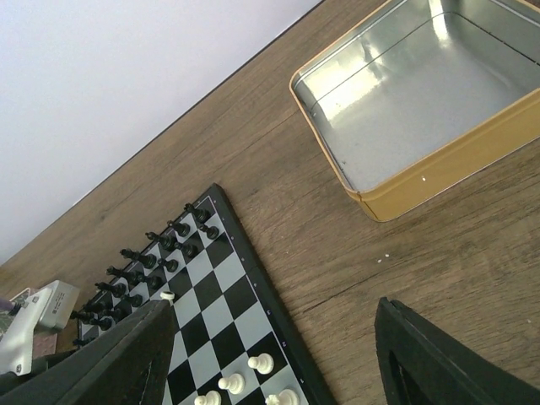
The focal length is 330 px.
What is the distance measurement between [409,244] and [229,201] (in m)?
0.217

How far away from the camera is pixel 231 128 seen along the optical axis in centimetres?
47.9

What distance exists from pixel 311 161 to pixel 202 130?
8.83 inches

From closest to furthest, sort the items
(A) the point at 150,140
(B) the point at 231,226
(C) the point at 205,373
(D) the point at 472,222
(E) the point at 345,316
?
(D) the point at 472,222 → (E) the point at 345,316 → (C) the point at 205,373 → (B) the point at 231,226 → (A) the point at 150,140

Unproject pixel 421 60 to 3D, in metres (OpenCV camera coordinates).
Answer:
(0.163, -0.151, 0.347)

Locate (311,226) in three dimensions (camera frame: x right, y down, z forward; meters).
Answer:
(0.044, 0.024, 0.331)

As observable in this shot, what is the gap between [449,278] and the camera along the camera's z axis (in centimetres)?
24.4

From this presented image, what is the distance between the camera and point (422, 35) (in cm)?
35.1

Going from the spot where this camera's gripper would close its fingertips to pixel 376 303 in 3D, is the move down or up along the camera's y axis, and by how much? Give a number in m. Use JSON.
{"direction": "down", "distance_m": 0.047}

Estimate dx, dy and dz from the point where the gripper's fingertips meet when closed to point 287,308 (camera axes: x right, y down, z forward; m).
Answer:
(0.016, 0.065, 0.212)

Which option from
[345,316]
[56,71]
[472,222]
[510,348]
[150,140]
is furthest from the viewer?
[150,140]

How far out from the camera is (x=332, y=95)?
1.253ft

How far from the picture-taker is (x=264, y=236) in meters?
0.359

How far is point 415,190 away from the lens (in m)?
0.260

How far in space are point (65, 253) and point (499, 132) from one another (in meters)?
0.667

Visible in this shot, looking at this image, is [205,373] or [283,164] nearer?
[205,373]

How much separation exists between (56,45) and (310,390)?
0.553m

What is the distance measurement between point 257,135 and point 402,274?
0.259 metres

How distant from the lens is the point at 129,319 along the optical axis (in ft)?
0.260

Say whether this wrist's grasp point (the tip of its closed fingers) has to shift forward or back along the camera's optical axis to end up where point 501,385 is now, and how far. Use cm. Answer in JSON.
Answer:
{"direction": "back", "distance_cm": 4.2}

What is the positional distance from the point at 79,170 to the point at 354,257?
583 mm

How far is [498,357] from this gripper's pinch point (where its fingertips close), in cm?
19.8

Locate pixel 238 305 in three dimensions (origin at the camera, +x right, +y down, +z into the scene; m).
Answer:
(-0.029, 0.100, 0.320)

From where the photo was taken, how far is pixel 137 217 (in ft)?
1.690

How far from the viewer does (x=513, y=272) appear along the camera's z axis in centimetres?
22.5

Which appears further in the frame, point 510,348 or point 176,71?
point 176,71
